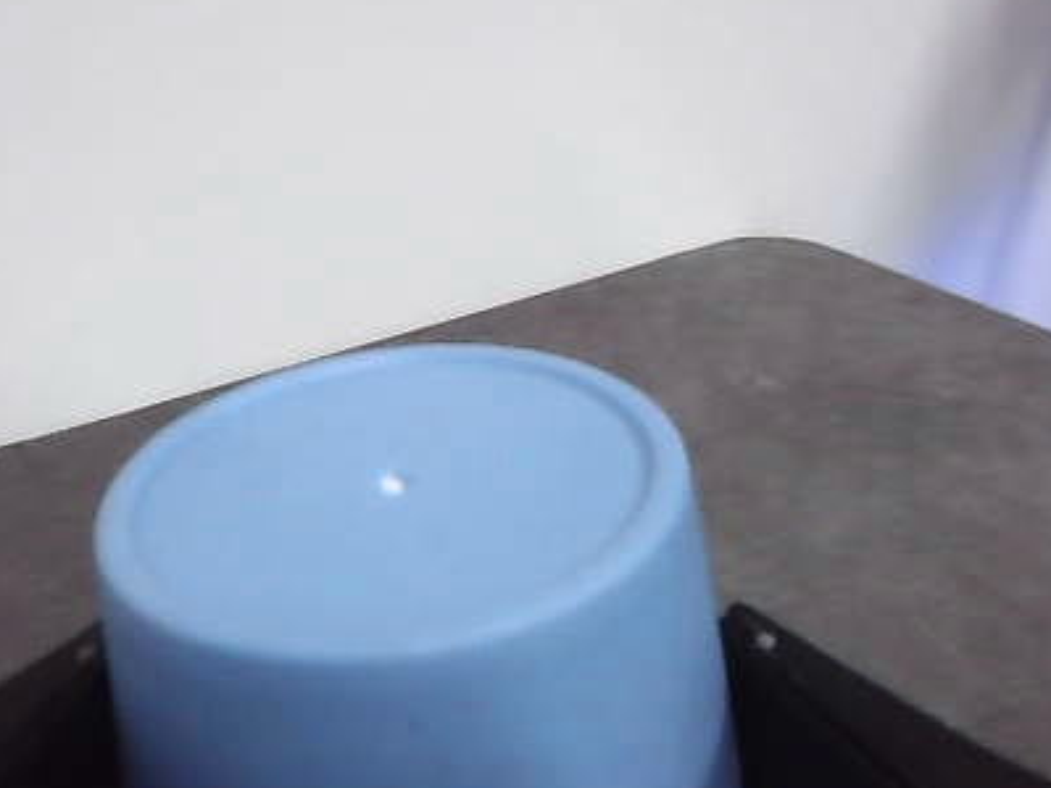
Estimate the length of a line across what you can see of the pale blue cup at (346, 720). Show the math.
Actual size ~ 5.4 cm
Endpoints: (122, 750), (720, 672)
Size in pixels = sqrt((720 - 122)**2 + (750 - 672)**2) = 603 px
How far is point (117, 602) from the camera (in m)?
0.101
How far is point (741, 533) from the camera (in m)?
0.555
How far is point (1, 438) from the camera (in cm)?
62.7
